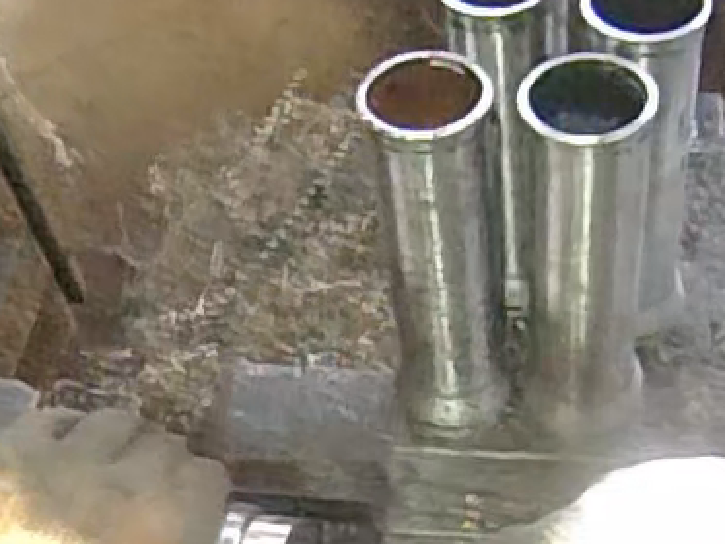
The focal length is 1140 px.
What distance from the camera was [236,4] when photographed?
231.7cm

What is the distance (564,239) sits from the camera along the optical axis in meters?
0.461

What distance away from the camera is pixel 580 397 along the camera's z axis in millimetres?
531

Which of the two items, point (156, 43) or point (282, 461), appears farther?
point (156, 43)

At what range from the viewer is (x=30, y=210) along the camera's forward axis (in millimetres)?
1019

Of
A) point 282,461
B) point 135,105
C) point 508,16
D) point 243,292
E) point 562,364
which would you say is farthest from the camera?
point 135,105

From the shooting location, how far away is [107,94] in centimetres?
224.6

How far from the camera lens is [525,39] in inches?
18.70

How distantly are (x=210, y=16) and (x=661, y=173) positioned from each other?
6.316 ft

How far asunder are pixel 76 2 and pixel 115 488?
198.0cm

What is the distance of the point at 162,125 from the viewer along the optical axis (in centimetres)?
226.4

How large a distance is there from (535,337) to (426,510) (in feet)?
0.323

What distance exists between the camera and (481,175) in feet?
1.495

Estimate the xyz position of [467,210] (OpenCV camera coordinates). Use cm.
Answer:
(4.2, -2.5, 45.7)

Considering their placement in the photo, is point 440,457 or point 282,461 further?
point 282,461

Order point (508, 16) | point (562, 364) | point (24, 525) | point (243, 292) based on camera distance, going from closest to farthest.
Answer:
1. point (24, 525)
2. point (508, 16)
3. point (562, 364)
4. point (243, 292)

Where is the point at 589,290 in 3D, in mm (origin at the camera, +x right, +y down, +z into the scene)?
(96, 8, 481)

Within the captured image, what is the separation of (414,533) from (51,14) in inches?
74.64

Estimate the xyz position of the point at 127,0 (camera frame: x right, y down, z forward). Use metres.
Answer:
(-0.463, -0.535, 2.273)

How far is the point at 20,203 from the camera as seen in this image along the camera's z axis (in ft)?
3.325

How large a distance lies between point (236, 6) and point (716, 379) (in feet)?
6.285

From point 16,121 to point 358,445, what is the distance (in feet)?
1.721

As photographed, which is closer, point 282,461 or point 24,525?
point 24,525
